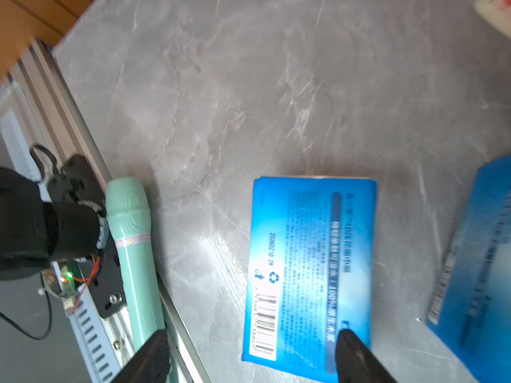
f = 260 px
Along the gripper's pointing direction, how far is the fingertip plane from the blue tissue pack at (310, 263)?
0.078 metres

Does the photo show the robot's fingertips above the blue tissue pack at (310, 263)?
No

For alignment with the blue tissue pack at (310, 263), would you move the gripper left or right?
Right

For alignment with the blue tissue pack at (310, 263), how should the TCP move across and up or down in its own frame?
0.038 metres right, then 0.029 metres down

